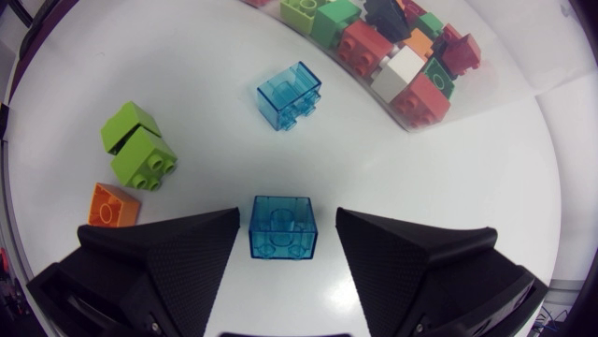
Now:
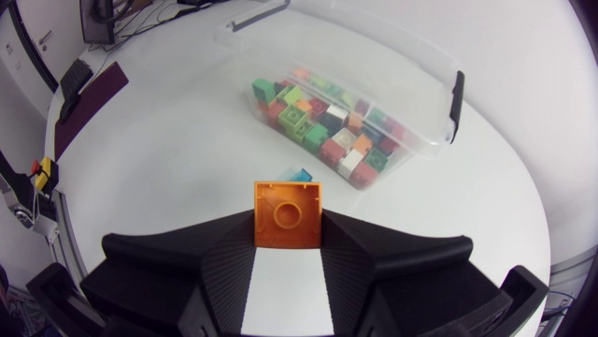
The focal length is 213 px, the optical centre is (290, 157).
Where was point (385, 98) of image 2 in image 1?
[445, 0]
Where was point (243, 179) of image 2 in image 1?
[183, 86]
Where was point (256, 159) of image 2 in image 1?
[214, 52]
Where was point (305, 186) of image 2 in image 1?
moved
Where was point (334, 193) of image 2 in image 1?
[361, 128]
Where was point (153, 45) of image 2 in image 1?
out of view
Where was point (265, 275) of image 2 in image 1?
hidden
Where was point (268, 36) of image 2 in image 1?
out of view
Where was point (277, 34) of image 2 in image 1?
out of view
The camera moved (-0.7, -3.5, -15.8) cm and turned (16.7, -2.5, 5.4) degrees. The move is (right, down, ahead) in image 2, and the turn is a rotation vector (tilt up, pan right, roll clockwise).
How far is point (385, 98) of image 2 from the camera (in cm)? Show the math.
Match in image 1: (445, 0)
Lens distortion: too large to triangulate
Depth ≈ 32.0 cm
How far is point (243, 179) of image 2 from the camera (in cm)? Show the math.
Match in image 1: (183, 86)
Lens distortion: too large to triangulate
Depth ≈ 31.0 cm
